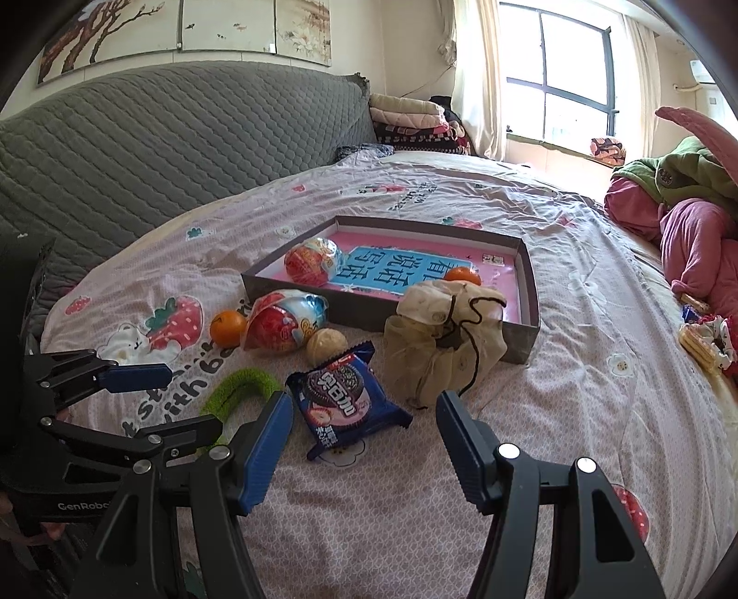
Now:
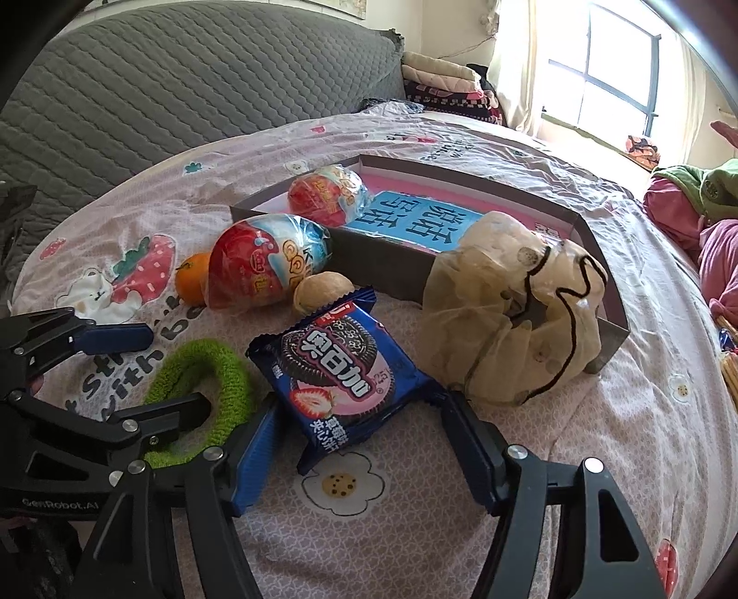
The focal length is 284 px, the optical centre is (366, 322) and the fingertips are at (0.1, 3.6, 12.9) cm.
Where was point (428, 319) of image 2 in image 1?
[390, 358]
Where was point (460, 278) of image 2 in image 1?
[403, 331]
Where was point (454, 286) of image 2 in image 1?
[401, 336]
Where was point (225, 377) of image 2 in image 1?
[270, 394]
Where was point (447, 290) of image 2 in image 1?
[398, 339]
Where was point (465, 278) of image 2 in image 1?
[406, 330]
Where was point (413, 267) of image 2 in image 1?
[380, 310]
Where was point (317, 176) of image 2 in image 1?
[304, 248]
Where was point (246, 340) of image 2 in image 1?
[281, 373]
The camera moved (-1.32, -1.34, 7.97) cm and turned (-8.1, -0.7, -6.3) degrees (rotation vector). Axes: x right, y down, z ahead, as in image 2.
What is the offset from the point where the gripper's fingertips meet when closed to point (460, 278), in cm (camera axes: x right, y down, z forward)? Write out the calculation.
Match in image 1: (403, 331)
Lens distortion: too large to triangulate
Estimated depth ≈ 11.5 cm
Right of the camera ≈ 4.0 cm
Down from the camera ≈ -1.9 cm
From the fingertips = (right, down, depth) − fingertips = (4.0, -1.9, 11.5) − (0.1, 3.6, 12.9) = (3.9, -5.5, -1.4) cm
Between the fingers? no
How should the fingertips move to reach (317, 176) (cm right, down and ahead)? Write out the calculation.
Match in image 1: (304, 248)
Lens distortion: too large to triangulate
Estimated depth ≈ 19.4 cm
Right of the camera ≈ -3.8 cm
Down from the camera ≈ -11.2 cm
From the fingertips = (right, down, depth) − fingertips = (-3.8, -11.2, 19.4) − (0.1, 3.6, 12.9) = (-3.9, -14.8, 6.5) cm
Between the fingers? no
